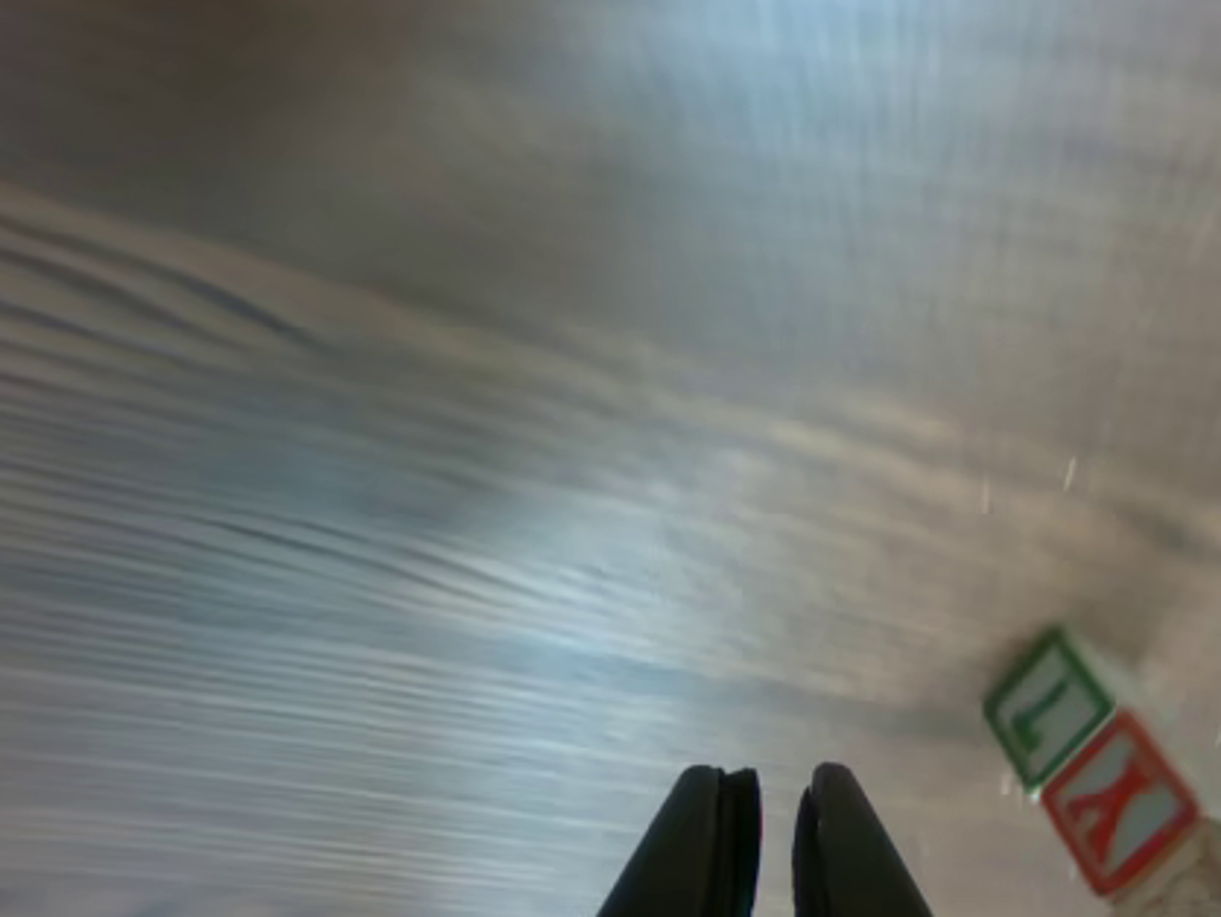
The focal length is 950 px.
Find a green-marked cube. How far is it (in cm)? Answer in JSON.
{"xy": [1050, 702], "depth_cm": 22.8}
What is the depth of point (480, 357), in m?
0.18
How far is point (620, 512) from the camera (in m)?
0.20
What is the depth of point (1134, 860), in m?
0.20
